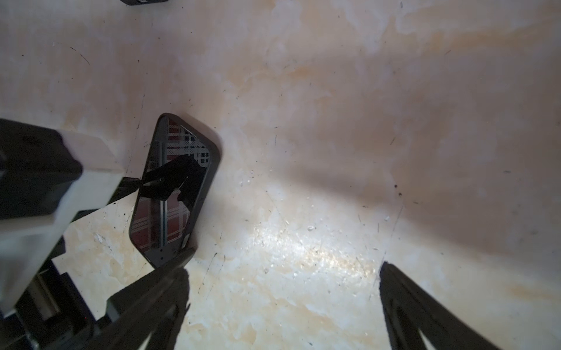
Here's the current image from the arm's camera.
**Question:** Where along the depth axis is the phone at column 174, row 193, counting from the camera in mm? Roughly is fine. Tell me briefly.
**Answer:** The estimated depth of the phone at column 174, row 193 from the camera is 194 mm.

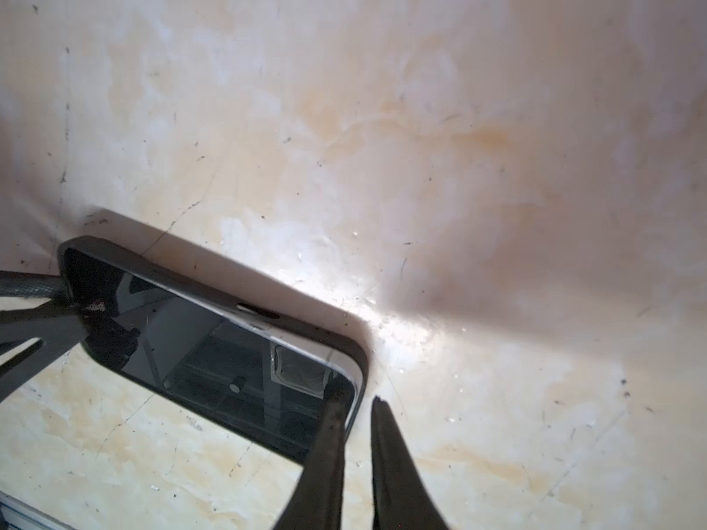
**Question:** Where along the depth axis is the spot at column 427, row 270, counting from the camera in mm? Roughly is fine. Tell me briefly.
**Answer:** The estimated depth of the spot at column 427, row 270 from the camera is 112 mm.

